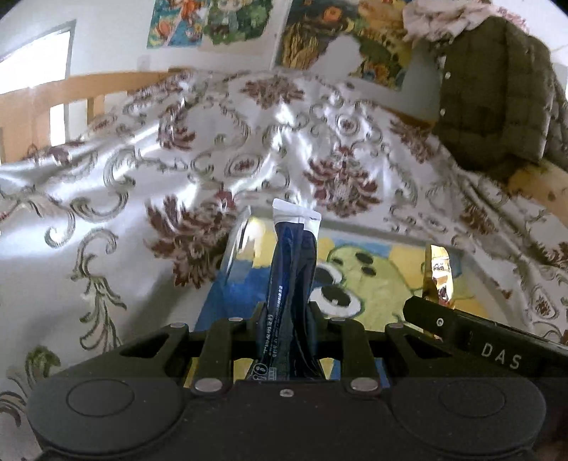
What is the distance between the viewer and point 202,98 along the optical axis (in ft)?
1.780

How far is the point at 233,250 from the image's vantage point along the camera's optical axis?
0.846ft

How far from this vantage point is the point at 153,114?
1.444ft

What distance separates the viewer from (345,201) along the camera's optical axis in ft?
1.597

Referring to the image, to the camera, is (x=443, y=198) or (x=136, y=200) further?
(x=443, y=198)

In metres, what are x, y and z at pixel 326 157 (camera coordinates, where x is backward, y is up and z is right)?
(-0.515, 0.177, 0.080)

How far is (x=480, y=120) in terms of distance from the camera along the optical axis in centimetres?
59.7

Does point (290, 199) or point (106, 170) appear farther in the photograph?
point (290, 199)

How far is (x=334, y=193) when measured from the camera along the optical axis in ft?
1.589

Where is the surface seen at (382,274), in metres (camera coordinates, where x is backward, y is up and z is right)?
(-0.322, -0.038, 0.121)

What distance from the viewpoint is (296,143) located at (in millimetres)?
502

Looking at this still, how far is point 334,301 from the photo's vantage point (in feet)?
0.871

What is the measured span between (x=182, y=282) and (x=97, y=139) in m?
0.274

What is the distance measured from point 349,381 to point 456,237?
48.9 cm

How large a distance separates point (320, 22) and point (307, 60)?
0.594 feet

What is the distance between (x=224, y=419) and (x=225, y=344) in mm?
33

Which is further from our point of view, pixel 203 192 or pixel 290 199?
pixel 290 199

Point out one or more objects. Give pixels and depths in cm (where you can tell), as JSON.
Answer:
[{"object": "dark blue sachet", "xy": [293, 270]}, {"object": "tray", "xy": [373, 262], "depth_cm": 33.7}]
